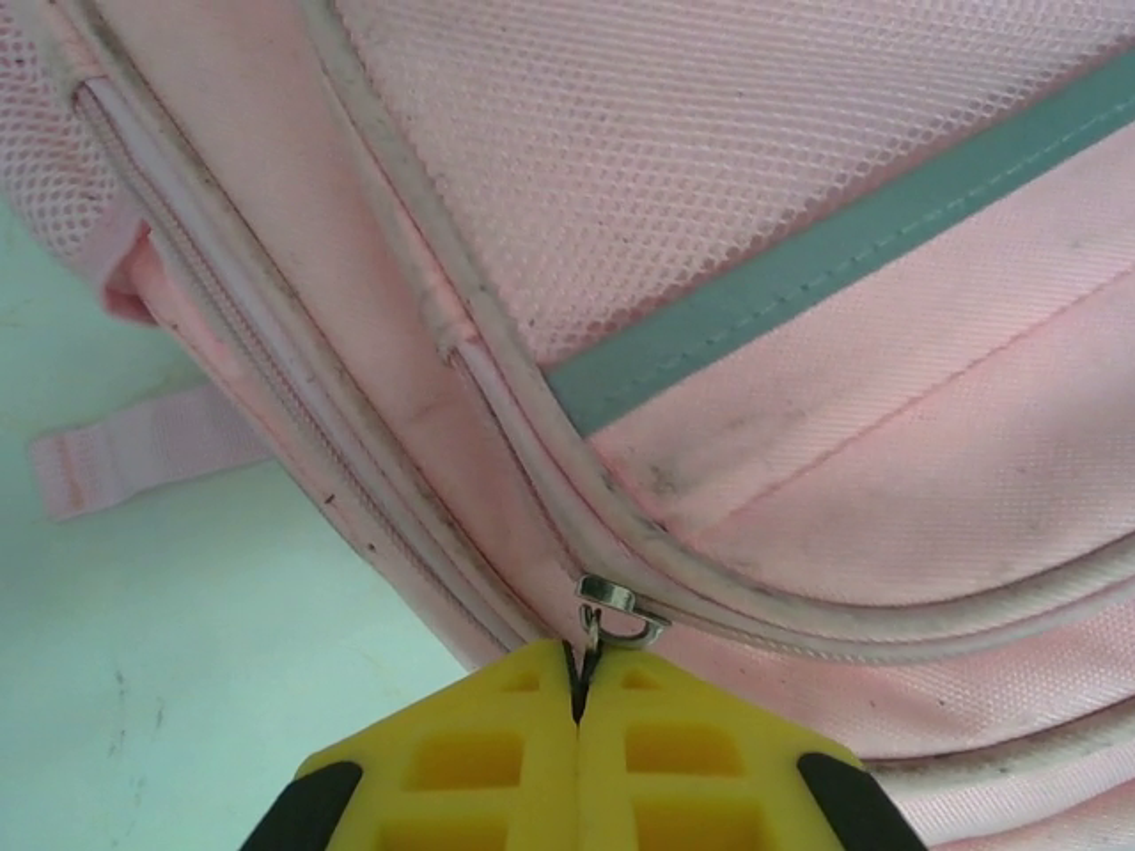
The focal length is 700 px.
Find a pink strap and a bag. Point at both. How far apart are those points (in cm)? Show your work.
Pink strap: pixel (180, 435), depth ~ 20.9 cm
Bag: pixel (727, 309), depth ~ 8.7 cm
Difference across the image ~ 13.9 cm
Depth difference = 20.9 - 8.7 = 12.2 cm
Distance = sqrt(difference across the image**2 + depth difference**2) = sqrt(13.9**2 + 12.2**2) = 18.5 cm
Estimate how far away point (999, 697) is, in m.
0.096
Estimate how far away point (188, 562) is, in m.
0.208
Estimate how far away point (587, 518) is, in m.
0.085
